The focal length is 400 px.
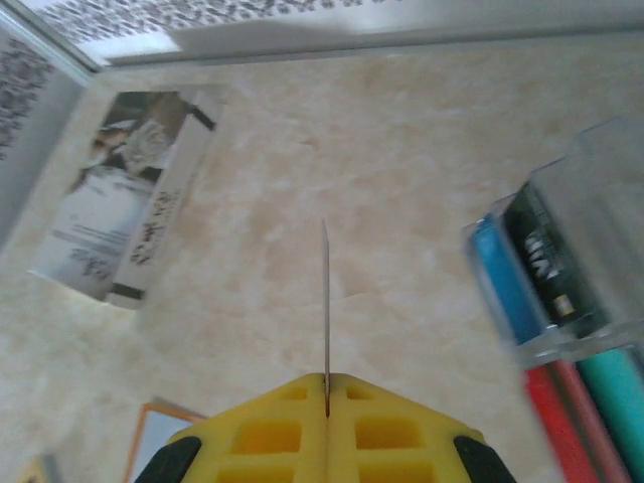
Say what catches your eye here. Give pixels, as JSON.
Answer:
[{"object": "clear tray", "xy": [588, 176]}]

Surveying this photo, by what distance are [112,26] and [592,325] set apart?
0.719 metres

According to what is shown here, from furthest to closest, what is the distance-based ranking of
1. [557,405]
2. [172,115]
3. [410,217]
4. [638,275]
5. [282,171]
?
[172,115] → [282,171] → [410,217] → [557,405] → [638,275]

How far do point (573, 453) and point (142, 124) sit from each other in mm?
542

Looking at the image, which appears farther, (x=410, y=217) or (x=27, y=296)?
(x=27, y=296)

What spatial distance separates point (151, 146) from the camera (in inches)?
18.91

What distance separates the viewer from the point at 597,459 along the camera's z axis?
20.8 cm

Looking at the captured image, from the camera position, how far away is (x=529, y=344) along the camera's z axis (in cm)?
24.8

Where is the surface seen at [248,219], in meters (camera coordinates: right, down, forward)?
(-0.080, -0.028, 0.427)

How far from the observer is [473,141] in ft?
1.138

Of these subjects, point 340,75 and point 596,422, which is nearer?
point 596,422

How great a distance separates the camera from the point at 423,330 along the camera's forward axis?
312 mm

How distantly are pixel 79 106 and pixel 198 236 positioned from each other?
43.3 cm

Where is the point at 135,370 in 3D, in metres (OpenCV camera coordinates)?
(-0.202, 0.135, 0.424)

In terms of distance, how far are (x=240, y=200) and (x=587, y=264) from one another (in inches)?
13.10

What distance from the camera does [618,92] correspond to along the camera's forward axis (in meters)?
0.309

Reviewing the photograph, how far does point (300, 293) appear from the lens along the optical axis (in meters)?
0.370

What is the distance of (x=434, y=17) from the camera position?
39.4cm
